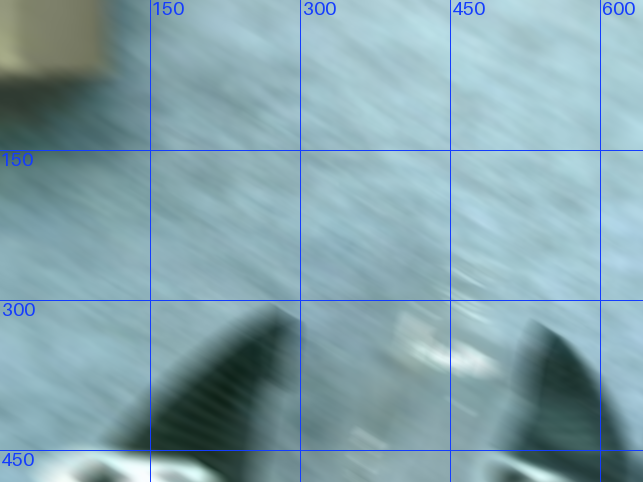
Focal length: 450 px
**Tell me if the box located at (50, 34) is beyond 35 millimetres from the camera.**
Yes

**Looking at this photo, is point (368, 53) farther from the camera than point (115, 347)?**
No

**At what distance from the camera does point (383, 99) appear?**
115 millimetres

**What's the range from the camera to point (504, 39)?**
110 millimetres

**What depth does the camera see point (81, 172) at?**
121 millimetres

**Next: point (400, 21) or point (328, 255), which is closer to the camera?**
Point (400, 21)

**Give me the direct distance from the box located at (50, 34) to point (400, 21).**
74 millimetres

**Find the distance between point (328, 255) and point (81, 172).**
70 millimetres

